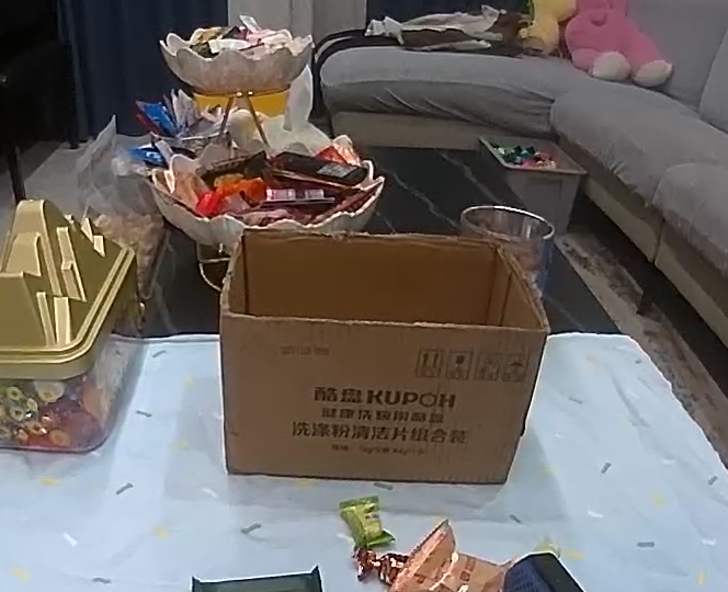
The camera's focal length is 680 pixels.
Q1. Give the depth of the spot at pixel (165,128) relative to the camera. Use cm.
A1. 110.5 centimetres

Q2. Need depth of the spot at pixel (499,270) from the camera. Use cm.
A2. 58.5 centimetres

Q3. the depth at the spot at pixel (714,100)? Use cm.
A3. 202.8 centimetres

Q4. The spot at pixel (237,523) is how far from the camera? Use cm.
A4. 47.4 centimetres

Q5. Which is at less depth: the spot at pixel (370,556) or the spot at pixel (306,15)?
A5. the spot at pixel (370,556)

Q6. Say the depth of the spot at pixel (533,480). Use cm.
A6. 54.1 centimetres

